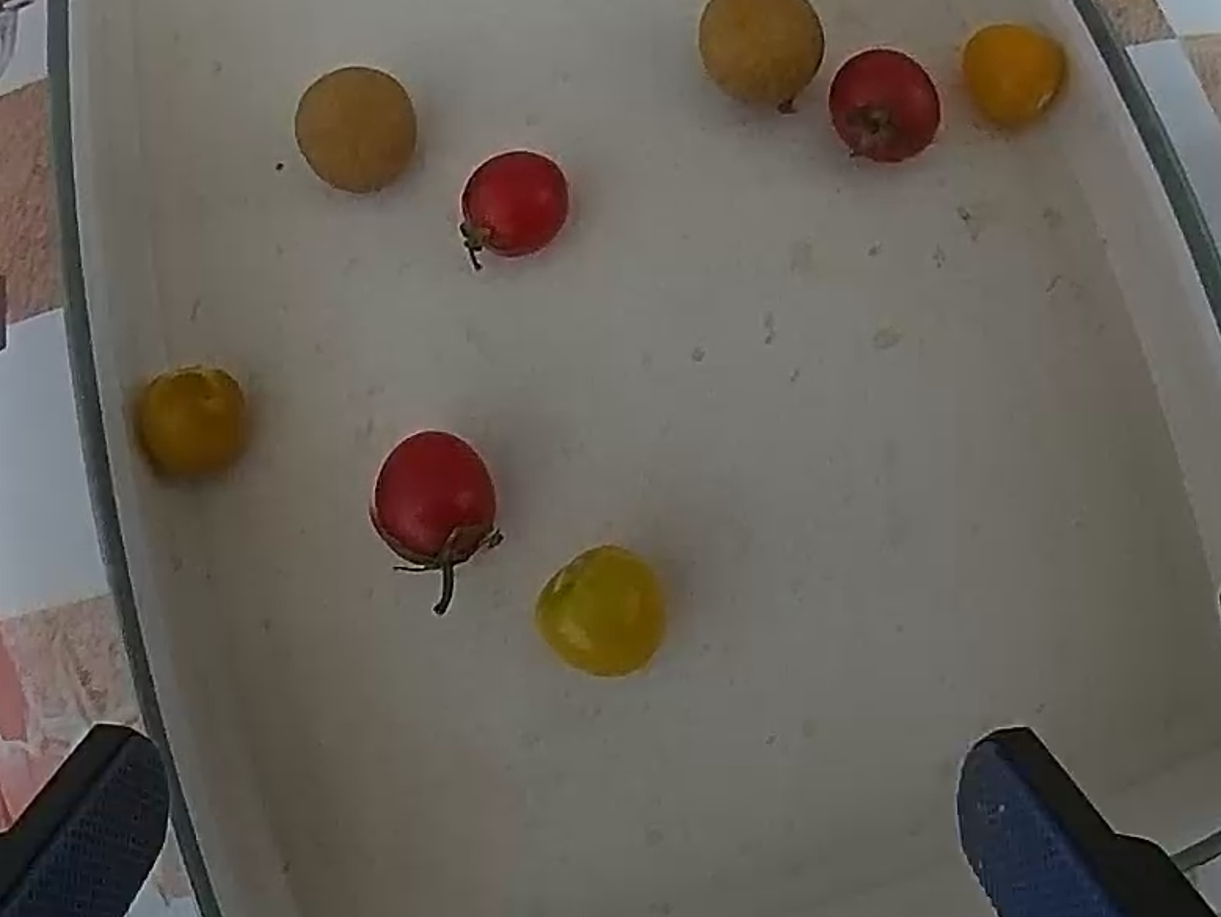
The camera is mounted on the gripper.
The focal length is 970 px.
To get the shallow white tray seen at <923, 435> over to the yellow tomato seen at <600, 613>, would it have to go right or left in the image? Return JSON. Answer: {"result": "left"}
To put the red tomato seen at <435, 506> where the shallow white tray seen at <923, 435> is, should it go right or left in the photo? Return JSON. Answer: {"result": "right"}
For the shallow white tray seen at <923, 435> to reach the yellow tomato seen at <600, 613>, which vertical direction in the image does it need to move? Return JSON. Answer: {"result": "down"}
